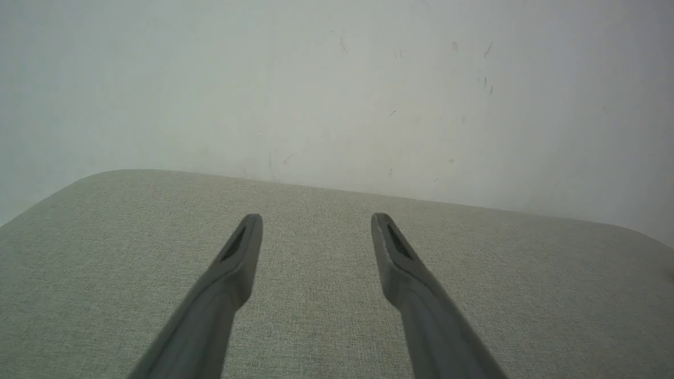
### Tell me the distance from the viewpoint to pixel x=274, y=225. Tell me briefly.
Estimated at 13.3 inches.

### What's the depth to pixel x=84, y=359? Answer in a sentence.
I'd estimate 6.9 inches.

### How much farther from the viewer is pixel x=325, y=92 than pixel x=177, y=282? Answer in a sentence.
The gap is 11.0 inches.

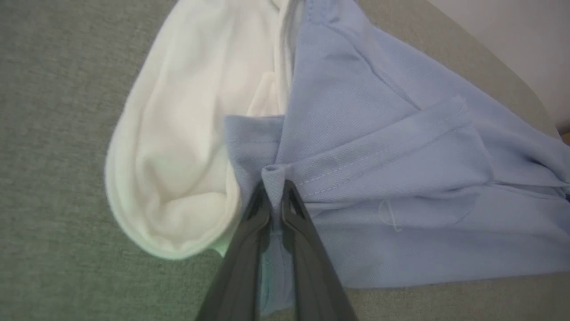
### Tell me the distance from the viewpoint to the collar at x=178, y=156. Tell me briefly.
Estimated at 3.8 inches.

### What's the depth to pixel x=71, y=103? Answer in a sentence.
I'd estimate 3.4 inches.

